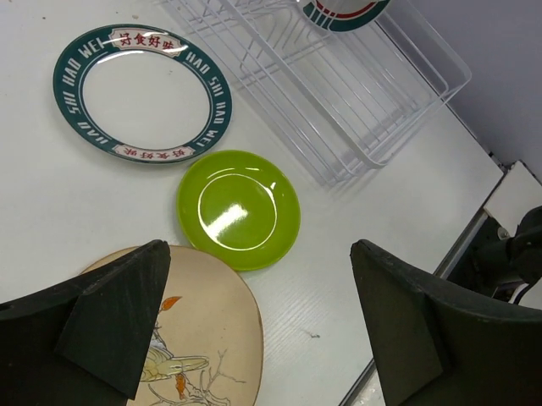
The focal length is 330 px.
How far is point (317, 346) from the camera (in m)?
0.38
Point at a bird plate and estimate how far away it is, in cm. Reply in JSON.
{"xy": [204, 359], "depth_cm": 32.5}
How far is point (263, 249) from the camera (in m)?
0.39
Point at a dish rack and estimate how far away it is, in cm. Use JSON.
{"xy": [343, 96], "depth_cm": 55.2}
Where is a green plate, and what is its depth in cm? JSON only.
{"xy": [238, 205], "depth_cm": 40.2}
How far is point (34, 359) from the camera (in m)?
0.07
